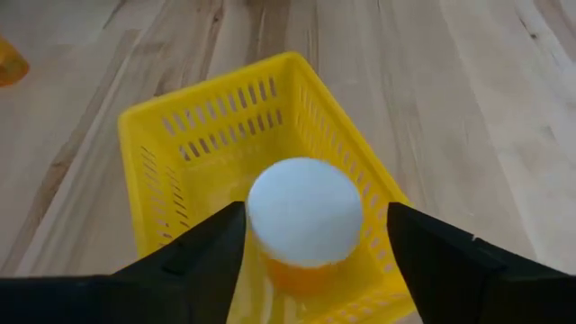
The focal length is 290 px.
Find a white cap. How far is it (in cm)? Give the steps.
Position in the image: (304, 202)
Edges: (247, 212), (362, 212)
Apparent size = 362 - 247 = 115 px
True size ≈ 4.2 cm
Distance = focal length · true size / apparent size = 290 · 4.2 / 115 = 10.6 cm
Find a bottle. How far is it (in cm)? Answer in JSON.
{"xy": [14, 67], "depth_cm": 26.8}
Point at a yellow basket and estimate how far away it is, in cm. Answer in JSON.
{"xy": [261, 116], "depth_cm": 20.3}
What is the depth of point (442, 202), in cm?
18.4
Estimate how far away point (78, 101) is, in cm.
25.2
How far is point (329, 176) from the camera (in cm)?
11.4
